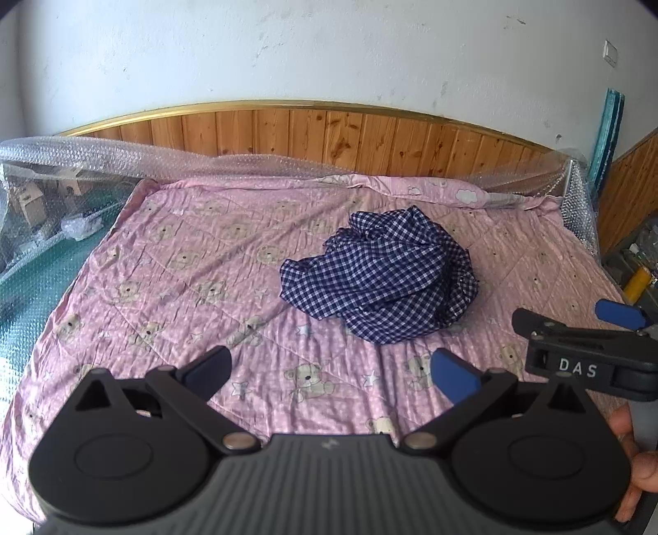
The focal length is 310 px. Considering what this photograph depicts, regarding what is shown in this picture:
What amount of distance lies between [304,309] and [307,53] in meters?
0.56

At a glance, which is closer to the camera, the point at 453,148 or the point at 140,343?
the point at 140,343

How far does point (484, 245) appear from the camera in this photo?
67.4cm

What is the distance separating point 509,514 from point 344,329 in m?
0.42

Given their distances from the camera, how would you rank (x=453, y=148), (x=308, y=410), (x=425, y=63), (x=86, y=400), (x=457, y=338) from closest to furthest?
(x=86, y=400)
(x=308, y=410)
(x=457, y=338)
(x=425, y=63)
(x=453, y=148)

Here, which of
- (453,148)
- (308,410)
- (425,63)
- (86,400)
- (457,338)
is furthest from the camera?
(453,148)

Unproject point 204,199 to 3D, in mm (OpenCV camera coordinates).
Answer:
(-303, -195, 674)

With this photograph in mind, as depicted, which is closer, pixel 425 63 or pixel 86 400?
pixel 86 400

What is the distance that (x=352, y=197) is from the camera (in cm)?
74.4

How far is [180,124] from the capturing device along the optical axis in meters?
0.61

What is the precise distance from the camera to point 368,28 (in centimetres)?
52.0

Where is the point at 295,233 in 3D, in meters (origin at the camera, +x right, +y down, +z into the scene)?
(-0.075, -0.098, 0.618)

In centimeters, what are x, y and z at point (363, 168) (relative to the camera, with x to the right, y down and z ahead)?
(8.0, -29.8, 77.7)

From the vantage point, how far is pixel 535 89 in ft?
2.06

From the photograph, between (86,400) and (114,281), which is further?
(114,281)

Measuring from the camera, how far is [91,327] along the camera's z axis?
391mm

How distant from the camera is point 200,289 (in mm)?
483

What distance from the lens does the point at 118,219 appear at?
58.6 centimetres

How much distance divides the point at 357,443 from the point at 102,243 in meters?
0.71

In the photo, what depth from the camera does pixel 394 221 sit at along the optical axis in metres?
0.44

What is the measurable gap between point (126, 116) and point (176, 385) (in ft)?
2.61

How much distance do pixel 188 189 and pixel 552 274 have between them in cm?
93.4

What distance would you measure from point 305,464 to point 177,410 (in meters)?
0.04
